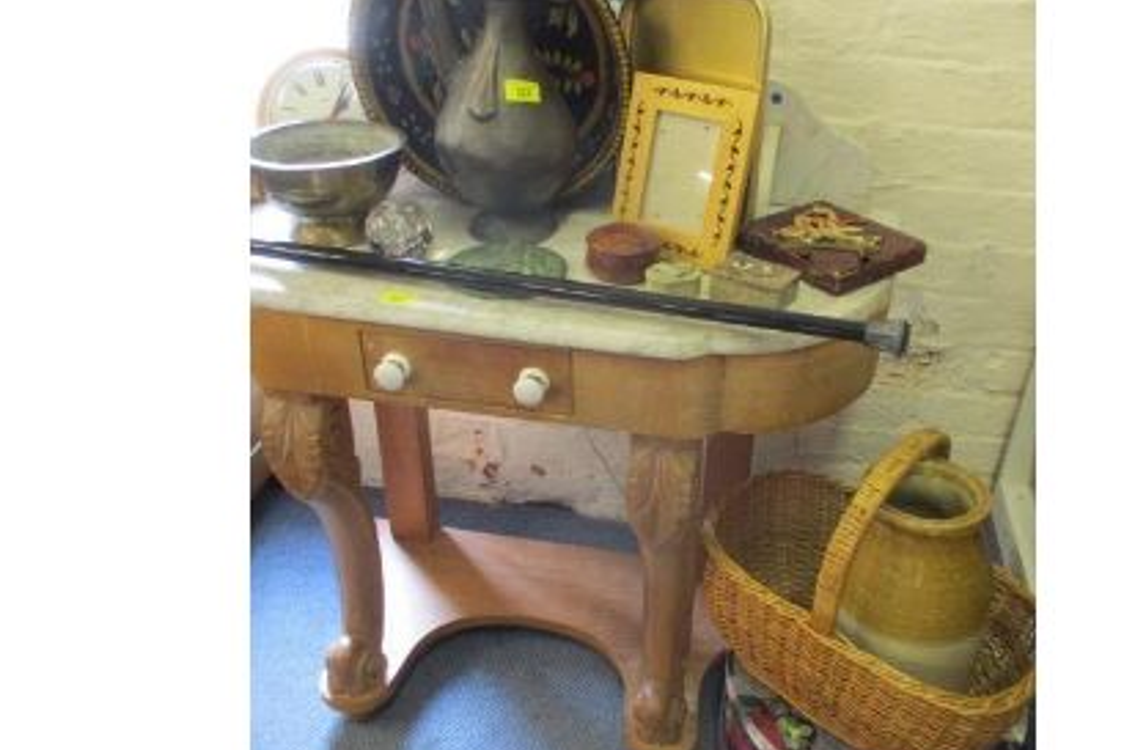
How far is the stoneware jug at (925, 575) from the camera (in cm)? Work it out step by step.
Opposite edges: (948, 438), (855, 644)
Actual size ≈ 23.3 cm
Size in pixels = √((948 - 855)² + (644 - 438)²) = 226 px
Focal length ≈ 890 px
Distance = focal length × actual size / size in pixels = 890 × 23.3 / 226 = 91.8 cm
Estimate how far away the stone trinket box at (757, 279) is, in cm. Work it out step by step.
Opposite edges: (708, 273), (797, 292)
Actual size ≈ 8.7 cm
Size in pixels = √((797 - 708)² + (292 - 273)²) = 91 px
Distance = focal length × actual size / size in pixels = 890 × 8.7 / 91 = 85.1 cm
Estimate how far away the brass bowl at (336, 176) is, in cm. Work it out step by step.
Opposite edges: (249, 163), (402, 163)
Actual size ≈ 15.7 cm
Size in pixels = 402 - 249 = 153 px
Distance = focal length × actual size / size in pixels = 890 × 15.7 / 153 = 91.3 cm
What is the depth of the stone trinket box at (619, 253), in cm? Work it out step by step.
Opposite edges: (584, 253), (661, 253)
Actual size ≈ 7.6 cm
Size in pixels = 661 - 584 = 77 px
Distance = focal length × actual size / size in pixels = 890 × 7.6 / 77 = 87.8 cm
